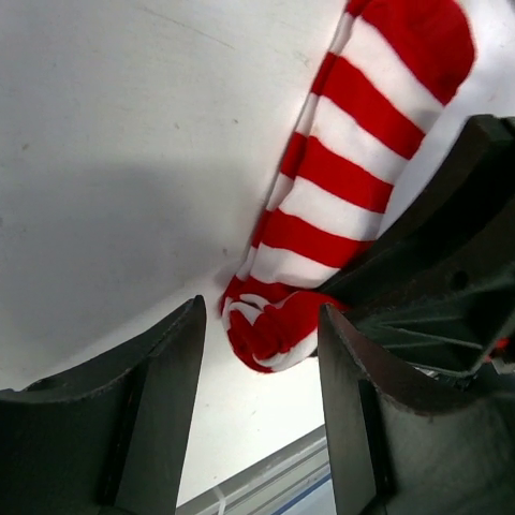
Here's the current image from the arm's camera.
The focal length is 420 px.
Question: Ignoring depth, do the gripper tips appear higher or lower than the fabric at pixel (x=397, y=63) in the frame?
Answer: lower

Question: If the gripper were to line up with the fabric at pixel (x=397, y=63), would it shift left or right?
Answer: right

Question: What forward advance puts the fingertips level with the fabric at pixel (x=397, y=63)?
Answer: 0.077m

